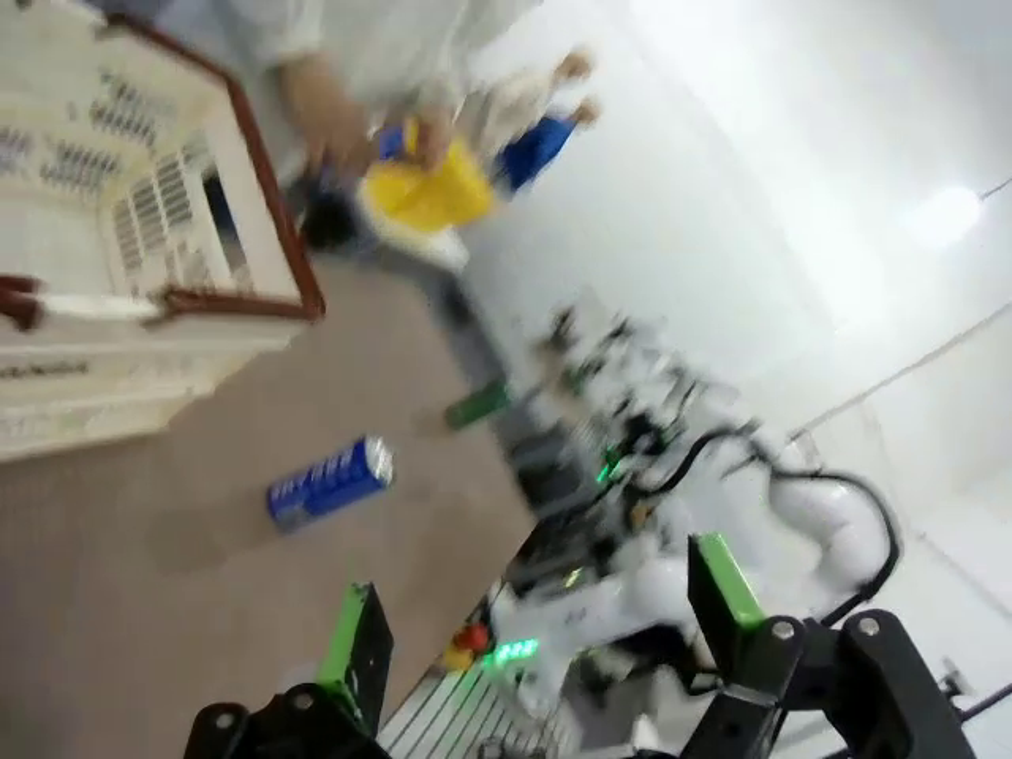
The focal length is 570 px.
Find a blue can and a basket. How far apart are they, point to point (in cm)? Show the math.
Blue can: at (356, 473), depth ≈ 49.8 cm
Basket: at (155, 269), depth ≈ 42.4 cm
Offset in the image plane ≈ 24.6 cm
Depth offset = 49.8 - 42.4 = 7.4 cm
Straight-line distance = sqrt(offset in the image plane^2 + depth offset^2) = sqrt(24.6^2 + 7.4^2) = 25.7 cm
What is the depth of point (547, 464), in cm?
298.1
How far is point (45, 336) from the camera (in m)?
0.197
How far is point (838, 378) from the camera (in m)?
3.832
